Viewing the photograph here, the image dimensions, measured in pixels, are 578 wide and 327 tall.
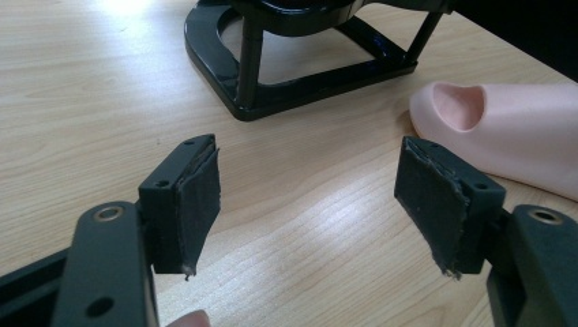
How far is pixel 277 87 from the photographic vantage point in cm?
29.1

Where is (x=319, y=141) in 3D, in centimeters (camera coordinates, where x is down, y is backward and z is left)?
(-2.1, -27.2, -2.8)

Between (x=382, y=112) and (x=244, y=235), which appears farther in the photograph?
(x=382, y=112)

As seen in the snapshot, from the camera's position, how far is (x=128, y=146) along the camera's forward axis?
22.8 centimetres

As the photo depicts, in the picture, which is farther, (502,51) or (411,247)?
(502,51)

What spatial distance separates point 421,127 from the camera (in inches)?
11.12

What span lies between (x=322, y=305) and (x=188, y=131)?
0.559ft

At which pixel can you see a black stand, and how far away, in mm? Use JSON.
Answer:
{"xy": [273, 96], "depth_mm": 283}

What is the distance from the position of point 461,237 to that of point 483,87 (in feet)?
0.887

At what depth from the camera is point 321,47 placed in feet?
1.267

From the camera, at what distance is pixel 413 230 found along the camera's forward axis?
0.750 feet

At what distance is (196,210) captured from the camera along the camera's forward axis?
0.290 ft

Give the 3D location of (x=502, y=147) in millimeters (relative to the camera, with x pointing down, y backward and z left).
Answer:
(-14, -263, -191)

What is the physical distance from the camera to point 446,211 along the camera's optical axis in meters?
0.082

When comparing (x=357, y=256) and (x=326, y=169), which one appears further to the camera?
(x=326, y=169)

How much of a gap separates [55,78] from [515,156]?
1.371 feet

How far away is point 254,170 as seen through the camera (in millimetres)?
237

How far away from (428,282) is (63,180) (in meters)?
0.260
